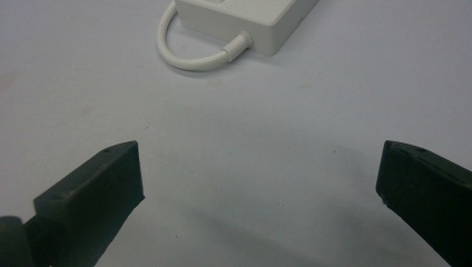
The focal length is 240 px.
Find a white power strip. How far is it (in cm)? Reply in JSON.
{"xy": [254, 23], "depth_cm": 15.3}
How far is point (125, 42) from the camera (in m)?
0.196
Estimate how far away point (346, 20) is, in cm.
17.7
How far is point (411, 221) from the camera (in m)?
0.076
